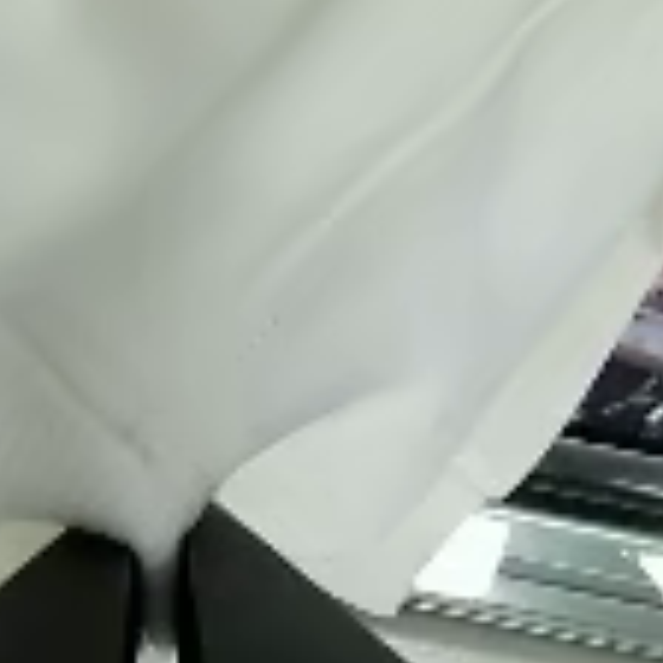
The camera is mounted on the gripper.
Distance of pixel (630, 600) from the lens?
1. 206 mm 2. 105 mm 3. 406 mm
3
How far is pixel (494, 506) from pixel (630, 364)?
1. 105 mm 2. 56 mm
2
What's the depth to pixel (512, 559)?
1. 402 mm 2. 1107 mm 3. 242 mm 4. 667 mm
1
How far from pixel (630, 600) is pixel (512, 559)?
1. 36 mm 2. 77 mm 3. 8 mm 4. 17 mm
1
Checking: how far is pixel (630, 559) from my camera right now?
1. 744 mm 2. 402 mm
2
